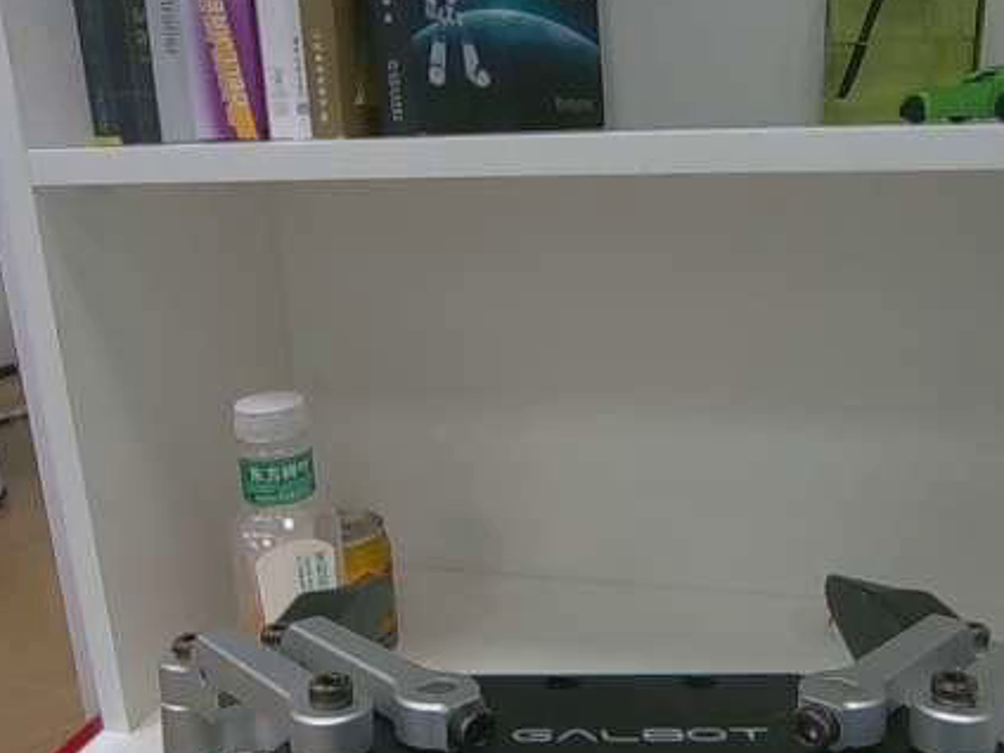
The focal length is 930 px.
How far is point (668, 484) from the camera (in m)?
0.696
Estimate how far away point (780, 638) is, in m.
0.643
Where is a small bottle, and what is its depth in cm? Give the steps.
Location: (903, 13)
Edges: (827, 18), (983, 18)
Apparent size = 983 − 827 = 156 px
Physical size ≈ 8.8 cm
Depth = focal length × physical size / apparent size = 930 × 8.8 / 156 = 52.5 cm
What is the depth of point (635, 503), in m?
0.706
